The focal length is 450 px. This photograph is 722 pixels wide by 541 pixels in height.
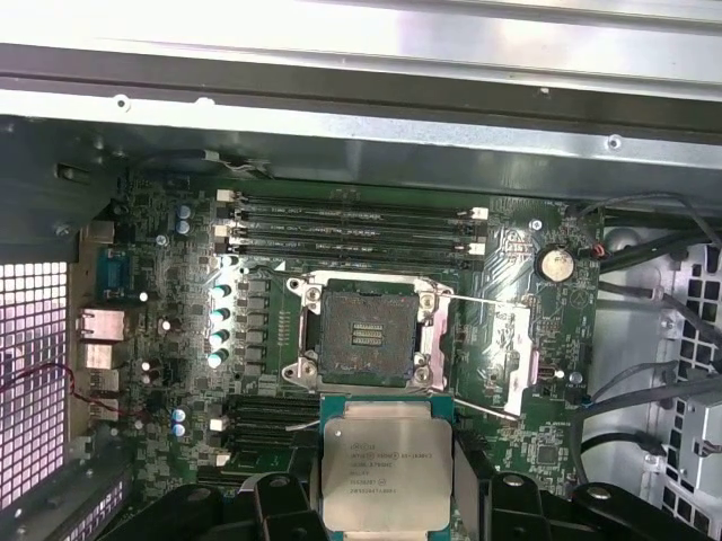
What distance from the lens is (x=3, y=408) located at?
0.650 feet

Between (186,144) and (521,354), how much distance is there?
7.63 inches

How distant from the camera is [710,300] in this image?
270 mm

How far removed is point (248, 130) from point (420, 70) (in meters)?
0.051

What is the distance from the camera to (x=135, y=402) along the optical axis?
0.908ft

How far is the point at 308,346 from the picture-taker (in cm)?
27.8

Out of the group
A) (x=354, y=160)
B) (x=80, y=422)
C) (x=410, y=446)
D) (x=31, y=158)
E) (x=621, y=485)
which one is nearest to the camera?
(x=410, y=446)

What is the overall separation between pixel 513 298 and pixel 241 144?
0.607ft

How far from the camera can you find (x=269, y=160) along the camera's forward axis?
24.6 cm

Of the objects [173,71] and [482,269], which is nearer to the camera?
[173,71]

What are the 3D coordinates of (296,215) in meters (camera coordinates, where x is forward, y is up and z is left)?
(0.273, 0.037, 0.040)

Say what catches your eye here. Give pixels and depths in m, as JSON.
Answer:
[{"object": "socket", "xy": [363, 331], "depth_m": 0.277}, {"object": "cpu", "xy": [384, 462], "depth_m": 0.143}]

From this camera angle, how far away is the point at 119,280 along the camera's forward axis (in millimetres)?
270

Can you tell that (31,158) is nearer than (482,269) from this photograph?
Yes

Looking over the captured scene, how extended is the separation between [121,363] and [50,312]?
52 mm

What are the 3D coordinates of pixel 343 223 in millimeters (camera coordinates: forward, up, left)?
(273, 32, 11)

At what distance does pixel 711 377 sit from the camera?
0.704 ft

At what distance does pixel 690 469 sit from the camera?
0.209 m
